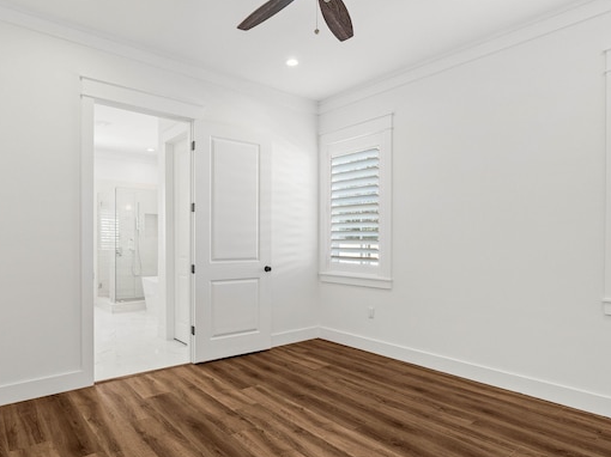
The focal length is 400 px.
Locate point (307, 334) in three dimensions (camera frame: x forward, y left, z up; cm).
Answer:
(490, -2, -133)

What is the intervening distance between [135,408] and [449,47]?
404cm

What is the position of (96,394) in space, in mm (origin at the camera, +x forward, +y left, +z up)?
(3090, 1696, -1345)

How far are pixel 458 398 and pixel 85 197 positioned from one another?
3463 millimetres

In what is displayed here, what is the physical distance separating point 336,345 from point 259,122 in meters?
2.76

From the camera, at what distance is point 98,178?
293 inches

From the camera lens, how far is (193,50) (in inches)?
146

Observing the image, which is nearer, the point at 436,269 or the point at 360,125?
the point at 436,269

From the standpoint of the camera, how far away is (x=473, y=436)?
253 centimetres

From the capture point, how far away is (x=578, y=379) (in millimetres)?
2979

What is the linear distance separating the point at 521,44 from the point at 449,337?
2586mm

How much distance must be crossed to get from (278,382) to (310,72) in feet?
10.2

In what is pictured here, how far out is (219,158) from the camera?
4.14m

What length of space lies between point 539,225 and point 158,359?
148 inches

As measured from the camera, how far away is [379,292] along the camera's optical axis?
435 cm

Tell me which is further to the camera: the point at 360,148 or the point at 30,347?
the point at 360,148

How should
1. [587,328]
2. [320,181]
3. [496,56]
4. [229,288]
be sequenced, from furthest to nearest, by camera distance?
[320,181]
[229,288]
[496,56]
[587,328]

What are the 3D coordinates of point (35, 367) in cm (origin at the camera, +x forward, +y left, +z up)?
(299, 213, -110)

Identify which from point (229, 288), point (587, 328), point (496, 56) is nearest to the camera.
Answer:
point (587, 328)

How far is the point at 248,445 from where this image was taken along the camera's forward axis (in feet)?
7.71

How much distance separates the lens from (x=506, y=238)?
134 inches

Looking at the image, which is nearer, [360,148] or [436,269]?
[436,269]

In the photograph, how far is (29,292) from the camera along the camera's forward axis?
2.99 m
